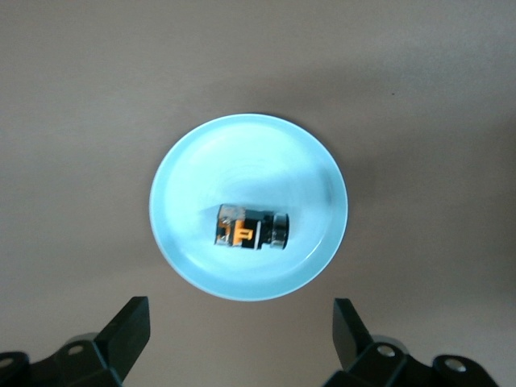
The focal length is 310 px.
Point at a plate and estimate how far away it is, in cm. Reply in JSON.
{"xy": [243, 154], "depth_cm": 28.9}
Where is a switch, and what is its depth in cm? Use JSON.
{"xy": [251, 228], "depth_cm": 27.7}
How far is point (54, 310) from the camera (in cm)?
34.2
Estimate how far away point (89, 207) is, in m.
0.309
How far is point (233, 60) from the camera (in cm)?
27.2
